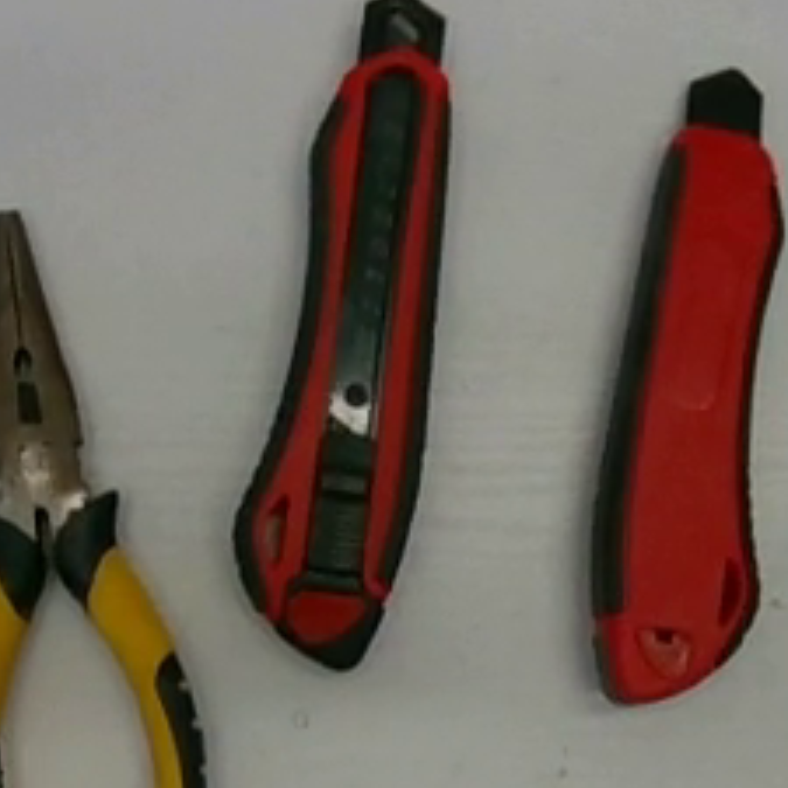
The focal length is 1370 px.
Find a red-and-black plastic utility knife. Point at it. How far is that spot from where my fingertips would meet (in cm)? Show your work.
Where the fingertips would meet: at (403, 749), depth ≈ 14.9 cm
Red-and-black plastic utility knife: at (320, 534), depth ≈ 30.7 cm
Ahead = object depth - fingertip depth = 30.7 - 14.9 = 15.8 cm
Right of the fingertips ≈ -2.5 cm
Down from the fingertips ≈ -3.1 cm
Distance = sqrt(ahead^2 + right^2 + down^2) = sqrt(15.8^2 + (-2.5)^2 + (-3.1)^2) = 16.3 cm
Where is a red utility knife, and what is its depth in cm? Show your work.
Position in the image: (670, 558)
Edge pixels: (668, 694), (704, 79)
Apparent size = sqrt((704 - 668)^2 + (694 - 79)^2) = 616 px
True size ≈ 15.3 cm
Depth = focal length * true size / apparent size = 1370 * 15.3 / 616 = 34.0 cm
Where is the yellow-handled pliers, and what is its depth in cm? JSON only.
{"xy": [47, 527], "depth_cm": 30.6}
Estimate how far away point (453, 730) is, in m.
0.329
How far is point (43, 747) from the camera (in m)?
0.314
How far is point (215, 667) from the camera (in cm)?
32.1
